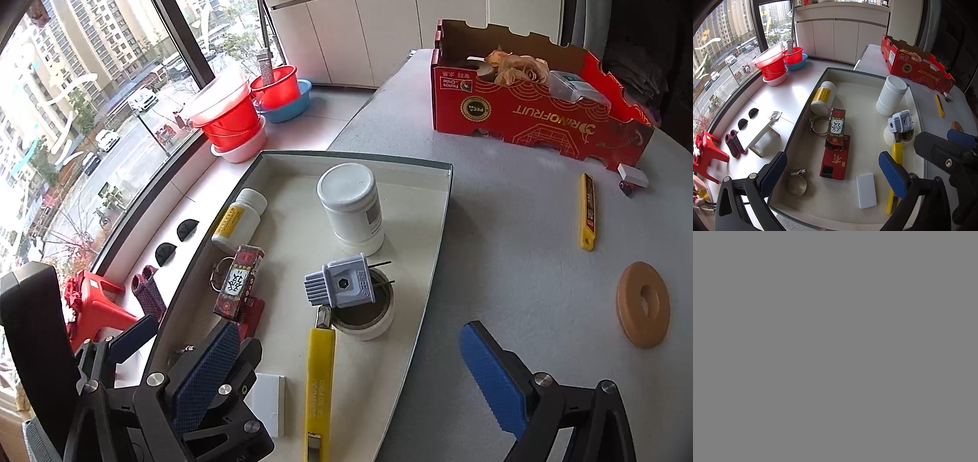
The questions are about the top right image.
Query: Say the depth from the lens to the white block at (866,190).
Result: 119 millimeters
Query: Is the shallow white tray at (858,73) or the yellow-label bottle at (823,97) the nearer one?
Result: the yellow-label bottle
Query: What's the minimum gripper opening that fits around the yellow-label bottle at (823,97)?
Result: 33 millimeters
